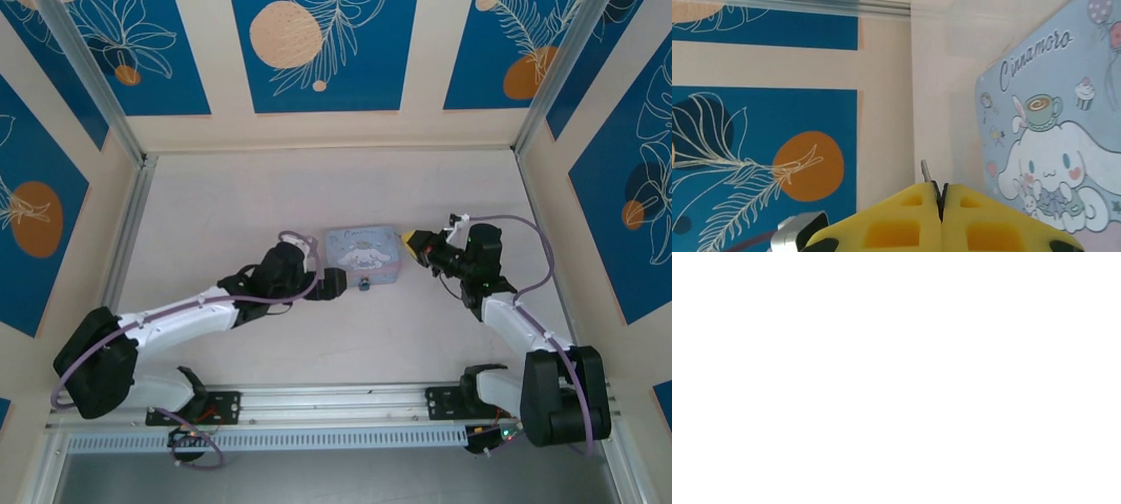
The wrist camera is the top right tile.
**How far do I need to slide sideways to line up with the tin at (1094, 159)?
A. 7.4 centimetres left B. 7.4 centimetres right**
B

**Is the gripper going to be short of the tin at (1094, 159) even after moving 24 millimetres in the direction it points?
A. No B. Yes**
B

